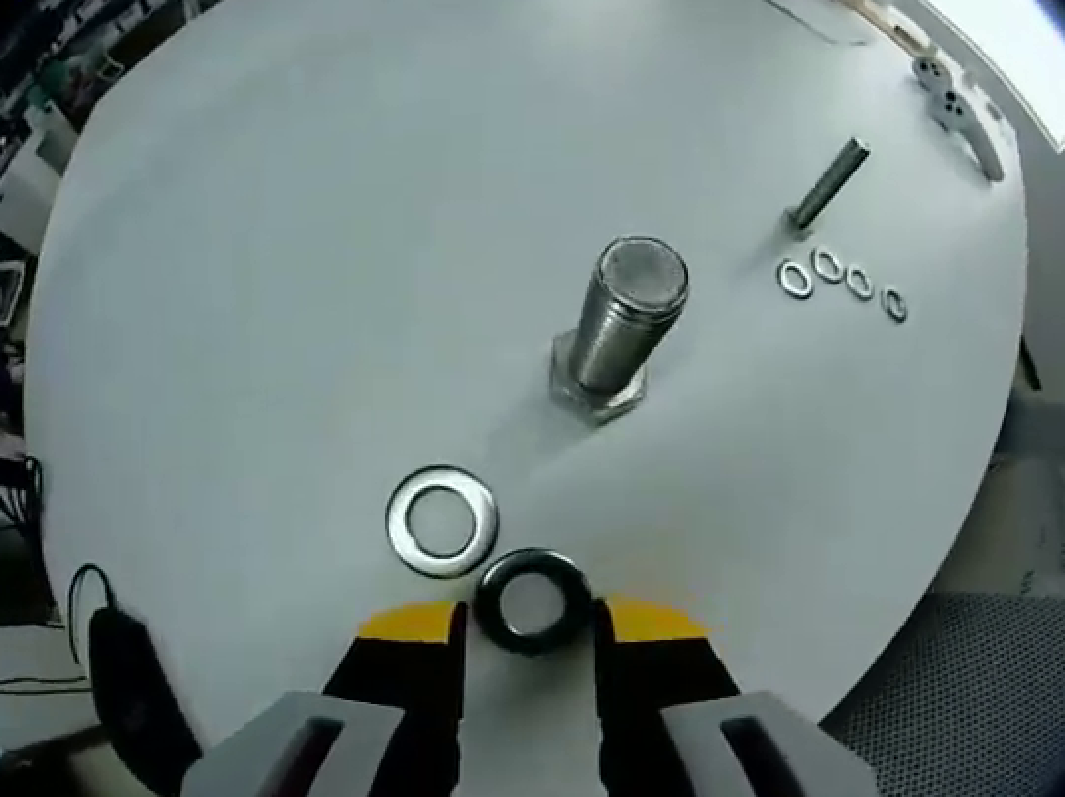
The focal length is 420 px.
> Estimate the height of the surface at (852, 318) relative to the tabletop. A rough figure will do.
around 0 millimeters
